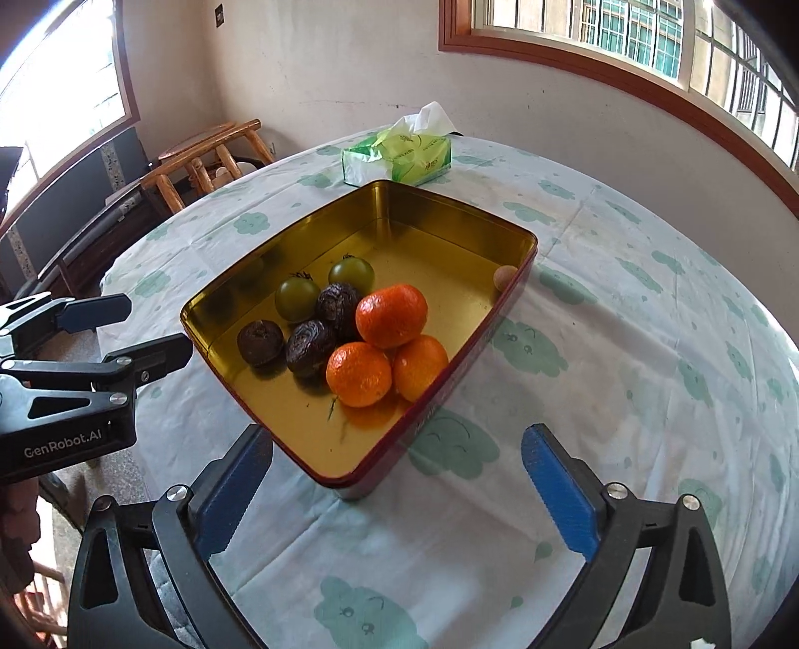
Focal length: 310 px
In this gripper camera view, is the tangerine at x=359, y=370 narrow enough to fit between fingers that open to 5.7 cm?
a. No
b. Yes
b
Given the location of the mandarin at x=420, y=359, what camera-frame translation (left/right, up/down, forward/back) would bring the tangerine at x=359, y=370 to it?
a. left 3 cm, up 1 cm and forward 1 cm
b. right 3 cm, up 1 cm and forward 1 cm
b
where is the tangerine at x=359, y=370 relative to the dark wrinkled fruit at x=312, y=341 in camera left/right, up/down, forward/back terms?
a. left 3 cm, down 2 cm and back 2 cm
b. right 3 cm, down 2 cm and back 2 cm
b
